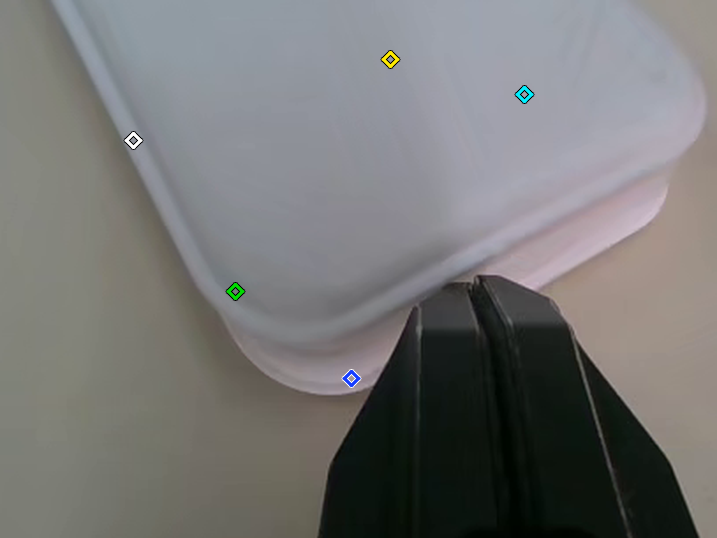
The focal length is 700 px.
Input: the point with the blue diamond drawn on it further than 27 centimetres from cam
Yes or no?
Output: No
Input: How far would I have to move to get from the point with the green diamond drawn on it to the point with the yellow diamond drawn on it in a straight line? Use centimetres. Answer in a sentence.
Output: The point with the green diamond drawn on it and the point with the yellow diamond drawn on it sit about 4.7 centimetres from each other.
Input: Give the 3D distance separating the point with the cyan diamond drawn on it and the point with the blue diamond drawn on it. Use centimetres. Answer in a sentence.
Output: Measured point to point, the point with the cyan diamond drawn on it and the point with the blue diamond drawn on it are 5.3 centimetres apart.
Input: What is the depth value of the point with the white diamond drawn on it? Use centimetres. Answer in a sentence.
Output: Relative to the camera, the point with the white diamond drawn on it sits at a depth of 11.1 centimetres.
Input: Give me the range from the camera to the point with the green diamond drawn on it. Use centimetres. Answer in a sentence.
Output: The scene depth at the point with the green diamond drawn on it is 9.5 centimetres.
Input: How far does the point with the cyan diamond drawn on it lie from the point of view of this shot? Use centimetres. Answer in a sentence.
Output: From where the picture was taken, the point with the cyan diamond drawn on it is about 10.8 centimetres away.
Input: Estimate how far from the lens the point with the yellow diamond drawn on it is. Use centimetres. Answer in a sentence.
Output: The scene depth at the point with the yellow diamond drawn on it is 11.4 centimetres.
